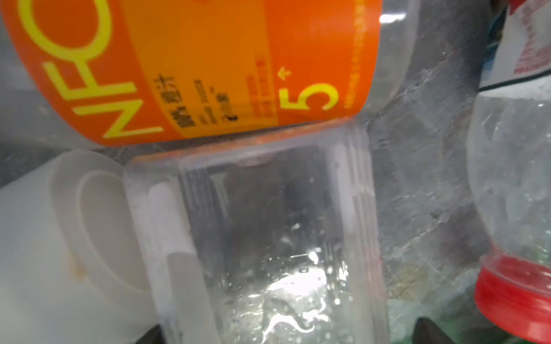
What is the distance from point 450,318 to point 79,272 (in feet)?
0.520

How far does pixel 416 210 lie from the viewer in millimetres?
128

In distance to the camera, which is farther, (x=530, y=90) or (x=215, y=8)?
(x=530, y=90)

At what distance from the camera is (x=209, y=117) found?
0.070 meters

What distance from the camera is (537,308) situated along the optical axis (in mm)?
93

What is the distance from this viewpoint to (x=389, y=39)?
60 mm

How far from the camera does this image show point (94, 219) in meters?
0.080

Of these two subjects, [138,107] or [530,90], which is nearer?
[138,107]

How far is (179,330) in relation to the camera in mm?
77

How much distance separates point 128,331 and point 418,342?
0.088m

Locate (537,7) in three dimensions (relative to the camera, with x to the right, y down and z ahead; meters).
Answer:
(0.077, -0.046, 0.080)

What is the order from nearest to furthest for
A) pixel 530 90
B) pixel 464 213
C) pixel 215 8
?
1. pixel 215 8
2. pixel 530 90
3. pixel 464 213

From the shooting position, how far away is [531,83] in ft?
0.282

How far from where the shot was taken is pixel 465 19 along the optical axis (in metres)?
0.118

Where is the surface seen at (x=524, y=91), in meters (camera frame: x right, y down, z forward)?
(0.083, -0.025, 0.089)

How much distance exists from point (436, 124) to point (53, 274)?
145 mm

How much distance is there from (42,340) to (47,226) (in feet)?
0.083

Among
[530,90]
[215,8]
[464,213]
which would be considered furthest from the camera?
[464,213]

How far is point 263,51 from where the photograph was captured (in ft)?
0.195

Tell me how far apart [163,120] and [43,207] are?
0.035 metres

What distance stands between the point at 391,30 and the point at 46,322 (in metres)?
0.101

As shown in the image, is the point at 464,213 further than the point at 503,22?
Yes

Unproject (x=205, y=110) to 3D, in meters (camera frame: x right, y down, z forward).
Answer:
(-0.017, -0.014, 0.068)
